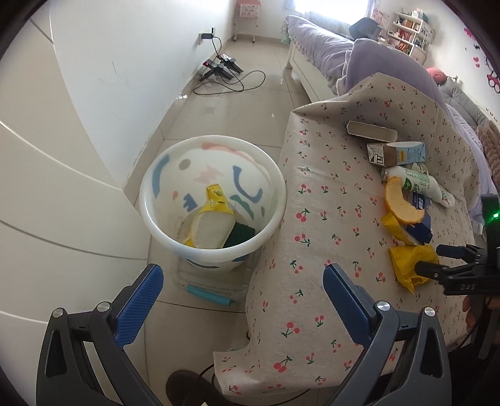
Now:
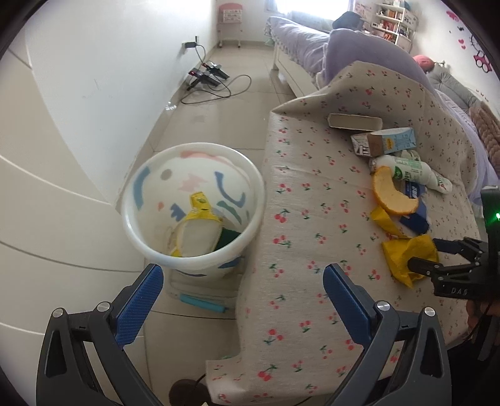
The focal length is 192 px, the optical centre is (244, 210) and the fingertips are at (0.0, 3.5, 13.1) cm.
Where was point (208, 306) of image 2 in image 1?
[214, 299]
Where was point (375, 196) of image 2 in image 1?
[385, 203]
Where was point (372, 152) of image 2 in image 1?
[385, 162]
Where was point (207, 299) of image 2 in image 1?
[214, 291]
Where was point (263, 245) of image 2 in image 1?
[284, 242]
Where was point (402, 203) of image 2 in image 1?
[409, 212]
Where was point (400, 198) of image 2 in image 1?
[407, 208]
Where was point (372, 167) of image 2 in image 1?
[384, 176]
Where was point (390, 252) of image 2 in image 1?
[395, 258]
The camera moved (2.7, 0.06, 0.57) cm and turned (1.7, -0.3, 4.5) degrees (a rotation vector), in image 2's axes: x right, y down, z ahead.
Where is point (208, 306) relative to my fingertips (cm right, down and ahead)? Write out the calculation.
In image 1: (214, 299)
Lens distortion: too large to triangulate
Depth ≈ 32.5 cm
Right of the camera ≈ -6.7 cm
Down from the camera ≈ 18.1 cm
Offset = (right, down, depth) - fingertips = (-6.7, 18.1, 32.5) - (0.0, 3.5, 13.1) = (-6.7, 14.6, 19.4) cm
Between the fingers? no
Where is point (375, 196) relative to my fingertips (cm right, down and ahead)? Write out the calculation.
In image 1: (385, 203)
Lens distortion: too large to triangulate
Depth ≈ 21.5 cm
Right of the camera ≈ 17.7 cm
Down from the camera ≈ -2.0 cm
Offset = (right, down, depth) - fingertips = (17.7, -2.0, 21.5) - (0.0, 3.5, 13.1) = (17.7, -5.5, 8.4) cm
Between the fingers? no
